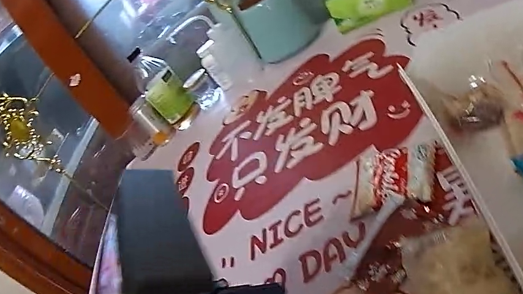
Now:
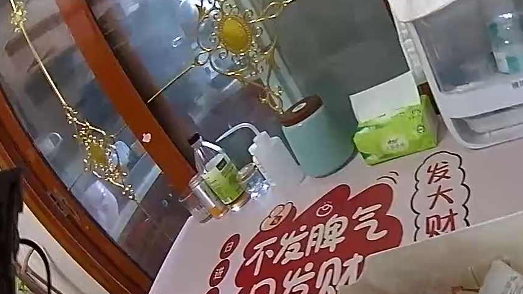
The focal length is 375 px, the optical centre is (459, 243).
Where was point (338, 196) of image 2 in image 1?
[316, 63]
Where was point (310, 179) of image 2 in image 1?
[272, 66]
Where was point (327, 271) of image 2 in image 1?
[333, 116]
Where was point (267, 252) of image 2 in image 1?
[242, 136]
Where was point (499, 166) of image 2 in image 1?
[489, 3]
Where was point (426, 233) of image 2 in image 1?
hidden
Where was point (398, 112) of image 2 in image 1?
out of view
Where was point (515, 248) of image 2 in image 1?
out of view
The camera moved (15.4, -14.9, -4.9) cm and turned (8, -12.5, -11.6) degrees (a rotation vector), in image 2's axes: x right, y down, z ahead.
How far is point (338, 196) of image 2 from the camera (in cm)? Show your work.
Same point in image 1: (316, 63)
Lens distortion: too large to triangulate
Estimated depth ≈ 61.4 cm
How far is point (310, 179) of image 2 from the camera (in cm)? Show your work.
Same point in image 1: (272, 66)
Lens distortion: too large to triangulate
Estimated depth ≈ 69.3 cm
